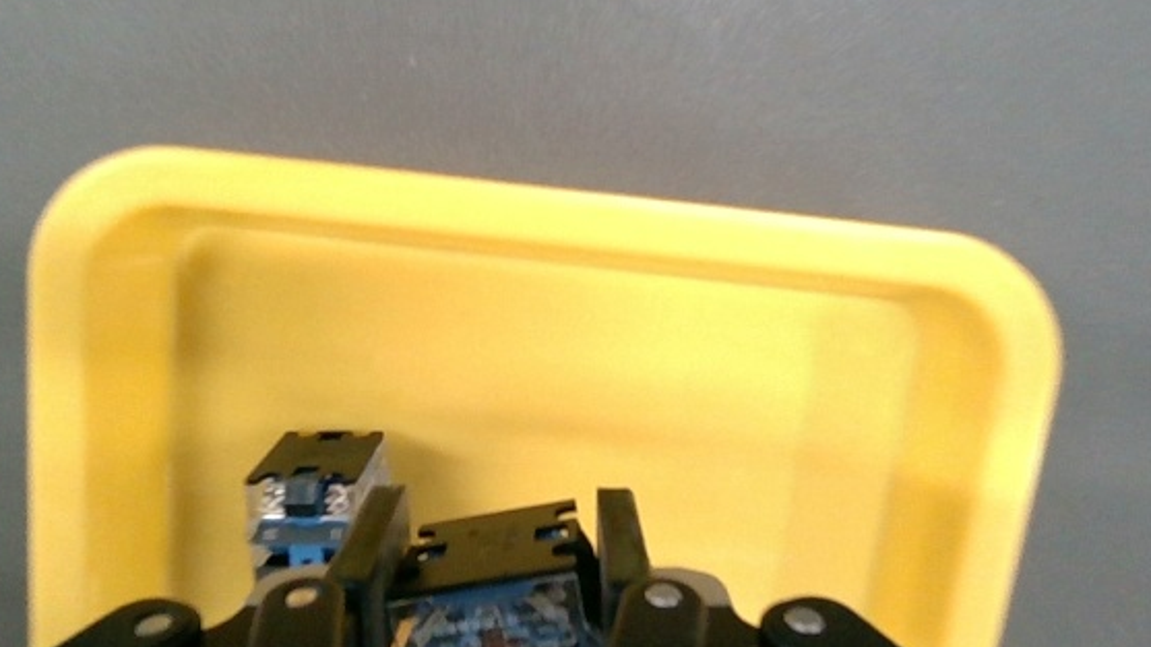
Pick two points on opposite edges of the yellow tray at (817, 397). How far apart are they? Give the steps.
Real size: about 26.4 cm
Edge pixels: (29, 396), (1043, 448)
Size in the image = sqrt((1043 - 29)^2 + (448 - 396)^2) = 1015 px
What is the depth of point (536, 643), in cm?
12.9
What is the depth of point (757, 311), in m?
0.231
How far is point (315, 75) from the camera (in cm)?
22.3
